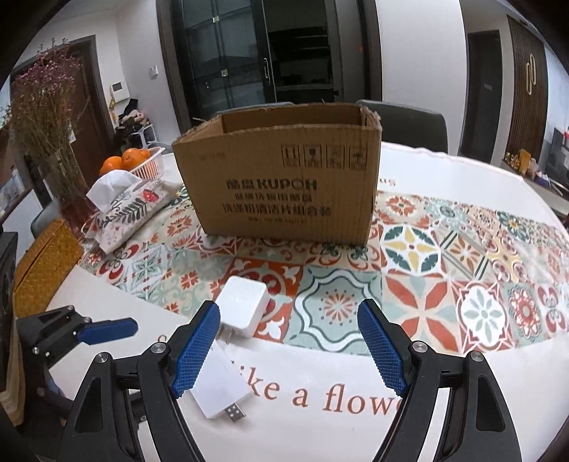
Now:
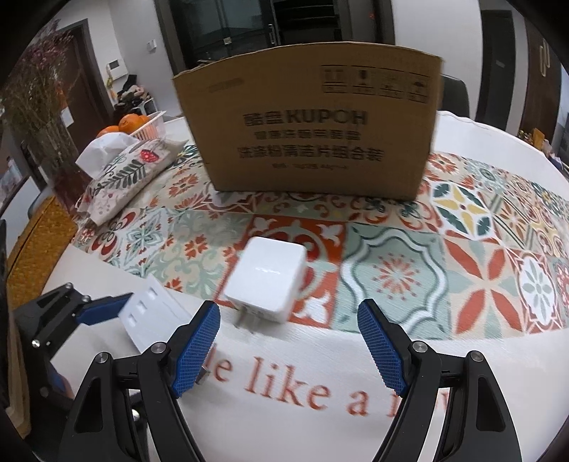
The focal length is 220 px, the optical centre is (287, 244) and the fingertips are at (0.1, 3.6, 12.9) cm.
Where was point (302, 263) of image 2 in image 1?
[266, 296]
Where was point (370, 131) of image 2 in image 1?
[320, 194]
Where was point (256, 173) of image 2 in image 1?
[236, 223]
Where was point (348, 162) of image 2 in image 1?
[305, 218]
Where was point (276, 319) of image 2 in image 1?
[245, 335]
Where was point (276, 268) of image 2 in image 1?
[245, 299]
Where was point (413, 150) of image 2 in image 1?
[357, 207]
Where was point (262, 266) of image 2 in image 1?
[236, 297]
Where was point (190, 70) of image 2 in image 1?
[186, 139]
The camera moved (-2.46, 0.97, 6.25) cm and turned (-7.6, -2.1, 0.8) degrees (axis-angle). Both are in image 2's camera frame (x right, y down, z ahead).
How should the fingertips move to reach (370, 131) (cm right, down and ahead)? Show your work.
Match in image 1: (320, 194)
Lens distortion: too large to triangulate
Depth ≈ 15.1 cm
Right of the camera ≈ 6.7 cm
Down from the camera ≈ -9.1 cm
From the fingertips = (right, down, depth) - fingertips = (6.7, -9.1, 15.1) - (0.1, 3.6, 12.9) = (6.6, -12.7, 2.2) cm
Between the fingers? no
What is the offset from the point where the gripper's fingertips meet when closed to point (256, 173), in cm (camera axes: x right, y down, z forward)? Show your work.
Match in image 1: (236, 223)
Lens distortion: too large to triangulate
Depth ≈ 21.6 cm
Right of the camera ≈ -3.2 cm
Down from the camera ≈ -7.3 cm
From the fingertips = (right, down, depth) - fingertips = (-3.2, -7.3, 21.6) - (0.1, 3.6, 12.9) = (-3.3, -10.9, 8.7) cm
Between the fingers? no
